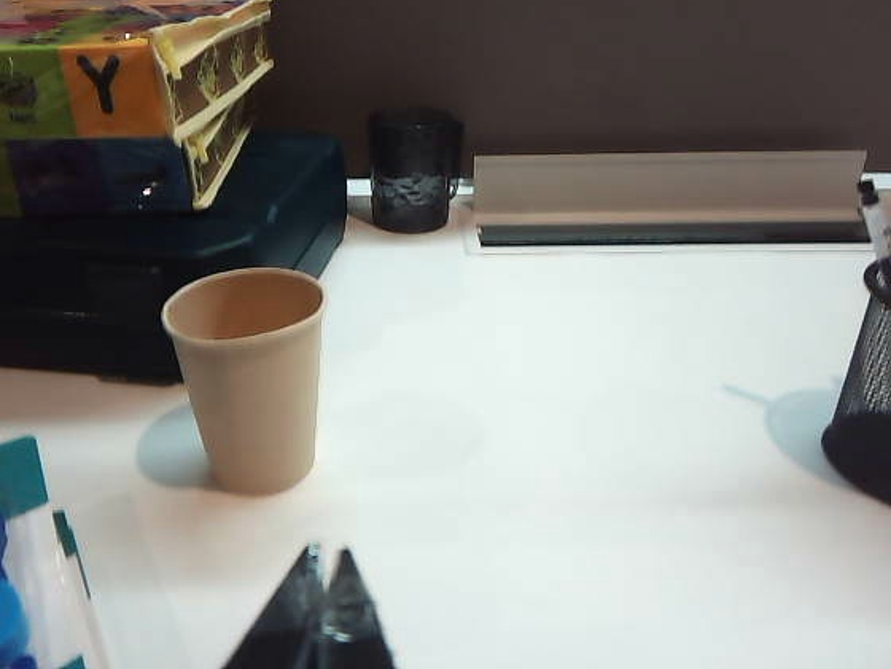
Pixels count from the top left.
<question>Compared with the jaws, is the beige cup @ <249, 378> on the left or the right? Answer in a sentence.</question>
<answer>I'm going with left.</answer>
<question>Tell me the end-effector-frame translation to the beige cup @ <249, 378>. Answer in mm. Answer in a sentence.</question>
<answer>The gripper should go 57 mm left, 110 mm down and 195 mm forward.</answer>
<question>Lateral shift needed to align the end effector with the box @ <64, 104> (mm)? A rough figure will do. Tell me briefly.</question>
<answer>From here, 178 mm left.</answer>
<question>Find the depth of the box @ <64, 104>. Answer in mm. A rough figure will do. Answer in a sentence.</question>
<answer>It's about 404 mm away.</answer>
